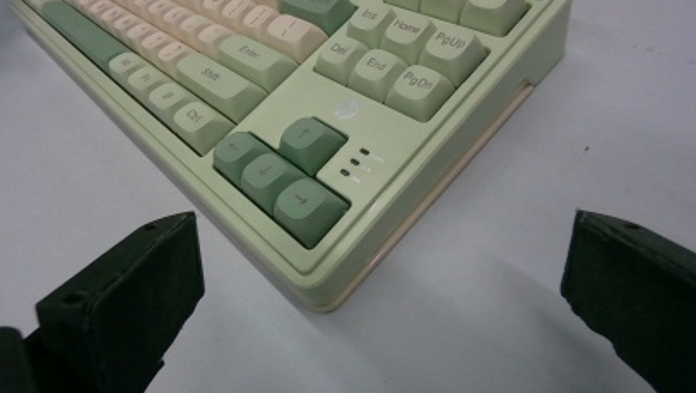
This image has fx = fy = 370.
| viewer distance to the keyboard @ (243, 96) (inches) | 5.9 |
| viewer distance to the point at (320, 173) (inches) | 4.9 |
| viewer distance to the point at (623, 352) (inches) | 2.8 |
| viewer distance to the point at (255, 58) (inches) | 6.2 |
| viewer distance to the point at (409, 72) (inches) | 5.1 |
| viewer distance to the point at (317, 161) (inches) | 4.9 |
